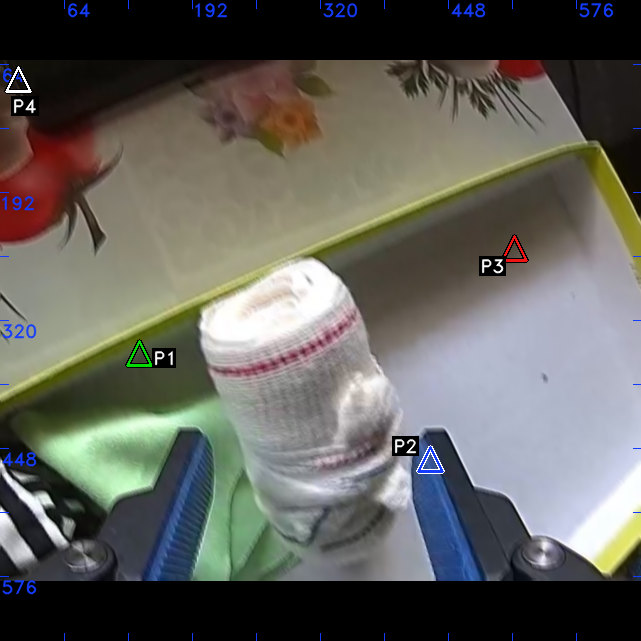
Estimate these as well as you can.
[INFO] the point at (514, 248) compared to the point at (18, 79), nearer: the point at (18, 79)
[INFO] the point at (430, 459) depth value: 11 centimeters
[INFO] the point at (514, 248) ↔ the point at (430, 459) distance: 15 centimeters
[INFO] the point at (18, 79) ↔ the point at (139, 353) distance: 11 centimeters
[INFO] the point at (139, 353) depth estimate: 15 centimeters
